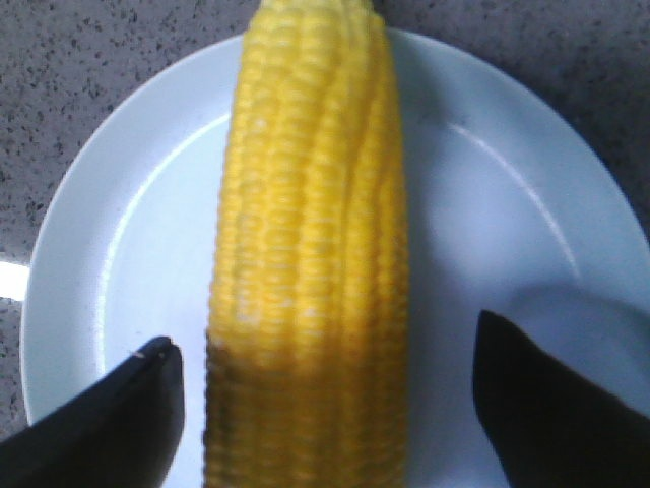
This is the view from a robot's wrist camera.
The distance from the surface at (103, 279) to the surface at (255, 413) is 9.5 centimeters.
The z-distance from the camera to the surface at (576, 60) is 14.0 centimeters.
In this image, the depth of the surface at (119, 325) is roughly 17.3 centimeters.
